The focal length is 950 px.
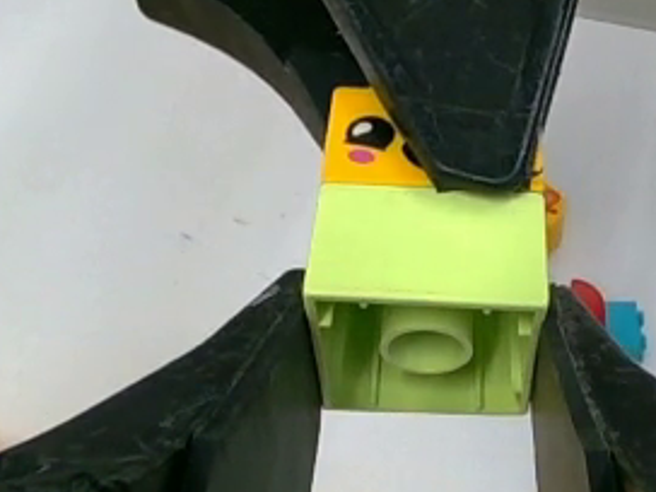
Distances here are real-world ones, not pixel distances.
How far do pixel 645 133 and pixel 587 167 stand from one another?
2.13 inches

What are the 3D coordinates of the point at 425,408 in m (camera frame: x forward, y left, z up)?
(0.144, -0.015, -0.024)

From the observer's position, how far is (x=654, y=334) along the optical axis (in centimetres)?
57.2

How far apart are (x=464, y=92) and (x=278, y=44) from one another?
68 millimetres

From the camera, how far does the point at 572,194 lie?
0.641m

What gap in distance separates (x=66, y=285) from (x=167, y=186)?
97mm

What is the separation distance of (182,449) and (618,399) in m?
0.042

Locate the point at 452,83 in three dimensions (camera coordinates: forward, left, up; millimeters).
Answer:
(136, -18, 24)

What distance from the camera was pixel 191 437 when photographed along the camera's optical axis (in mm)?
88

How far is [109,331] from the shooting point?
62.7cm

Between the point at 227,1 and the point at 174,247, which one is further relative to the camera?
the point at 174,247

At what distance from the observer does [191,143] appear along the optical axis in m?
0.714

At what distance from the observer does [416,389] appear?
0.469 ft

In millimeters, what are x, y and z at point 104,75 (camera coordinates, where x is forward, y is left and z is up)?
(768, 172, 134)

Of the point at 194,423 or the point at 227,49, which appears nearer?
the point at 194,423

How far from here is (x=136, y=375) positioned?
60.4 cm

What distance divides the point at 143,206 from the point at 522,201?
1.878ft

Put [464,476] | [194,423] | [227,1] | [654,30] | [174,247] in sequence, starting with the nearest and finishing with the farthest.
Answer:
1. [194,423]
2. [227,1]
3. [464,476]
4. [174,247]
5. [654,30]

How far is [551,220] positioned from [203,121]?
27.8 centimetres

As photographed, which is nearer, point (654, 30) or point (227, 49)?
point (227, 49)

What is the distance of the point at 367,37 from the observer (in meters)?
0.140

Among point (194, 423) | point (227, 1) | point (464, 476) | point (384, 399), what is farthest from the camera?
point (464, 476)

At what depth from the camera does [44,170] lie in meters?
0.716
